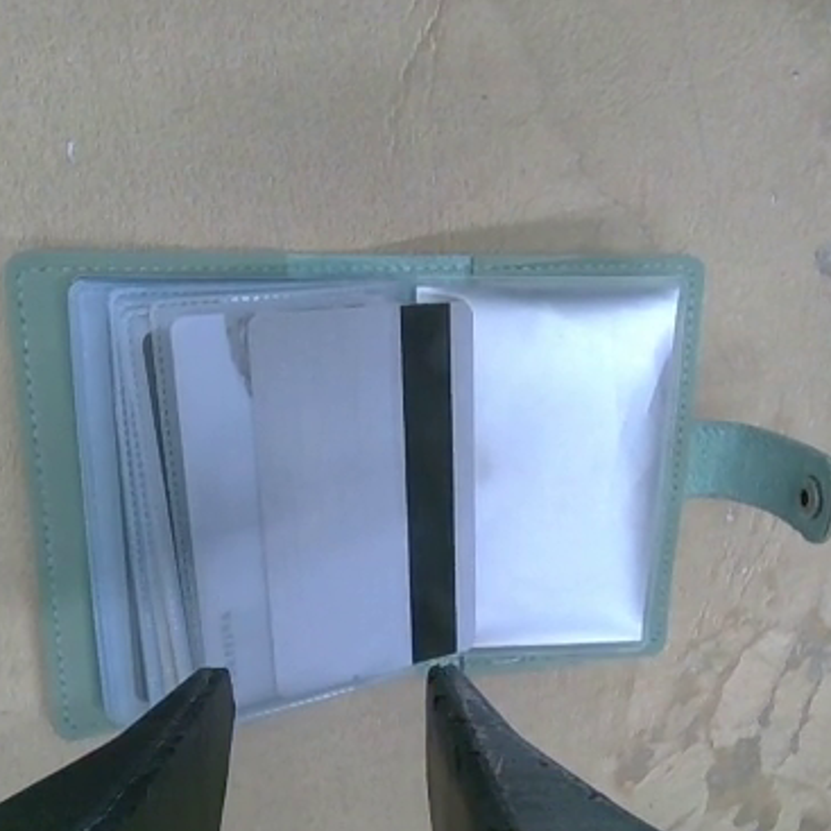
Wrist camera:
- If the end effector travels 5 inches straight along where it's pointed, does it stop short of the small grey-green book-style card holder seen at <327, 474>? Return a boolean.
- false
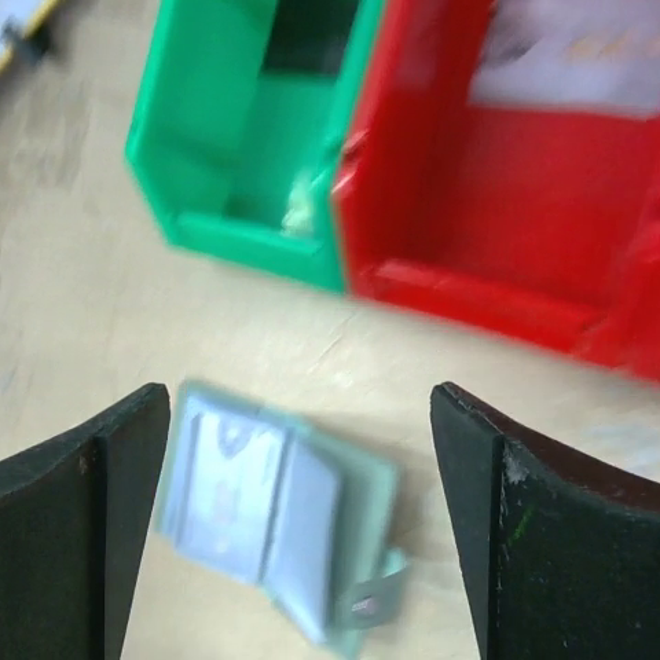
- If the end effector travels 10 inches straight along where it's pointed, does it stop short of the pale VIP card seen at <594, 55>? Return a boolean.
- false
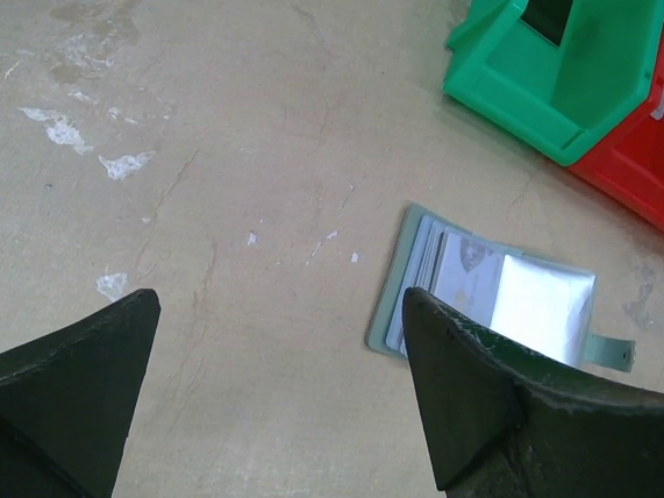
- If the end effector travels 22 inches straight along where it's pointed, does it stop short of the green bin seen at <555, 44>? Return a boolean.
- false
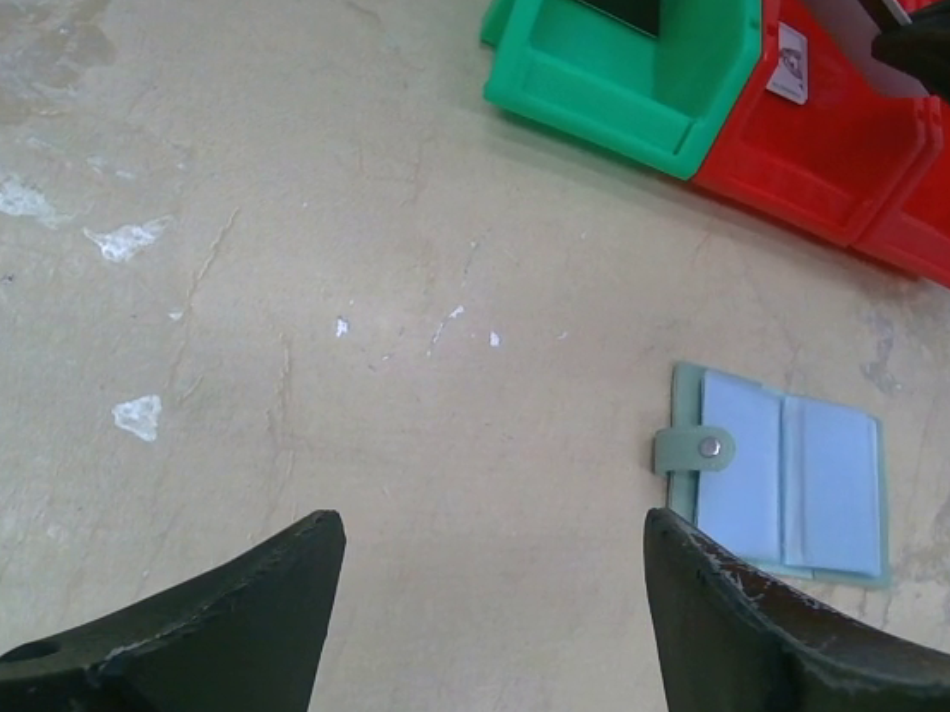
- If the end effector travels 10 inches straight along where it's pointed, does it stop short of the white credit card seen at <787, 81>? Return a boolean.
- true
